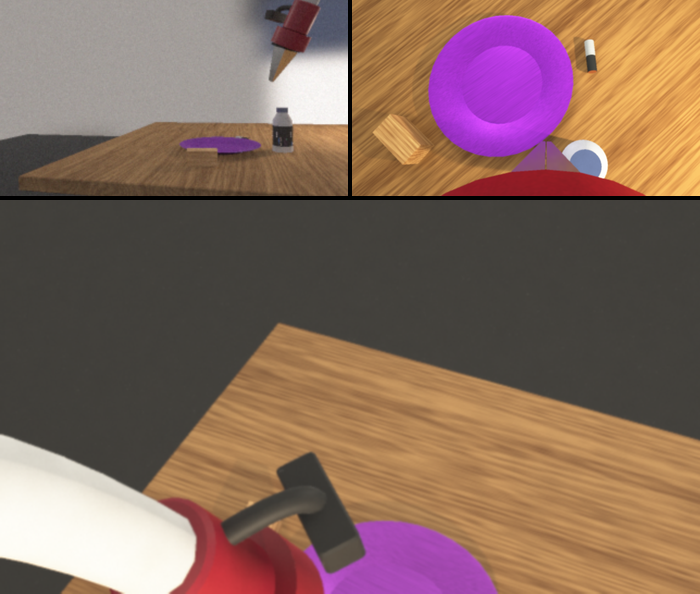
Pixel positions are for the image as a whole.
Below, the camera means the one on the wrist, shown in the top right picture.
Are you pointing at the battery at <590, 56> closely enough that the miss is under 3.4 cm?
no

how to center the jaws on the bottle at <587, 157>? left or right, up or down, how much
right 3.8 cm, then down 3.5 cm

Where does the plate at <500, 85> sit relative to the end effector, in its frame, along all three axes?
left 7.1 cm, then up 0.4 cm, then forward 21.1 cm

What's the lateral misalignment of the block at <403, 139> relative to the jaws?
left 19.8 cm

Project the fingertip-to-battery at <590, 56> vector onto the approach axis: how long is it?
20.8 cm

